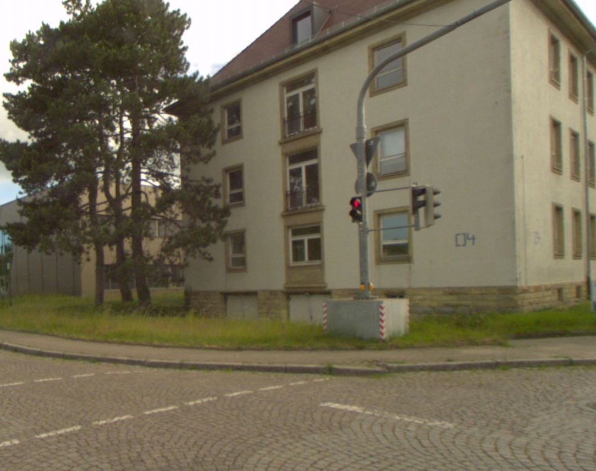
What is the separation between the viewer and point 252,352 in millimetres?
11278

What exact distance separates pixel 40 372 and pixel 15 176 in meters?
16.7

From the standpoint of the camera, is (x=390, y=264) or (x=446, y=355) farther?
(x=390, y=264)

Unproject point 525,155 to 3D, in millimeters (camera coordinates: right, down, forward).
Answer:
(7318, -2635, 20865)

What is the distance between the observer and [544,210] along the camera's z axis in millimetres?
22388

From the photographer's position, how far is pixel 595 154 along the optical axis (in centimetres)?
2998

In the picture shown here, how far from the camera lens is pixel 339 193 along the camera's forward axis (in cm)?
2379

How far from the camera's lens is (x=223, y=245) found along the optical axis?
27619 millimetres

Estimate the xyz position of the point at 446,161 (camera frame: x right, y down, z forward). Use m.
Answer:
(5.02, -2.63, 21.41)

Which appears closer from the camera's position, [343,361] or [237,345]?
[343,361]

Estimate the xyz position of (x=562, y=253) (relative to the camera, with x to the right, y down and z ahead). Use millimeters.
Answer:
(10201, 935, 24784)

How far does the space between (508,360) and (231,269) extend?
18.0 metres

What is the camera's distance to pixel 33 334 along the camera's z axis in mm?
14167

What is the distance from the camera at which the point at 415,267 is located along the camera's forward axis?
21.8 m

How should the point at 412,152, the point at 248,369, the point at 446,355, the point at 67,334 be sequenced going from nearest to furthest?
1. the point at 248,369
2. the point at 446,355
3. the point at 67,334
4. the point at 412,152

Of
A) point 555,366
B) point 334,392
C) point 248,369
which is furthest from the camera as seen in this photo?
point 555,366

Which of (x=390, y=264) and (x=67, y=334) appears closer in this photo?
(x=67, y=334)

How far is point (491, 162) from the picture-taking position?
20554mm

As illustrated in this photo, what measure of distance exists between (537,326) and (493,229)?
4.61 meters

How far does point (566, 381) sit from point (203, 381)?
19.0 ft

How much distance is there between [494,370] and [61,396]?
7.52 meters

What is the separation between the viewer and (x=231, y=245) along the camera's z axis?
27.6 meters

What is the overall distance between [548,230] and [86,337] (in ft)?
58.8
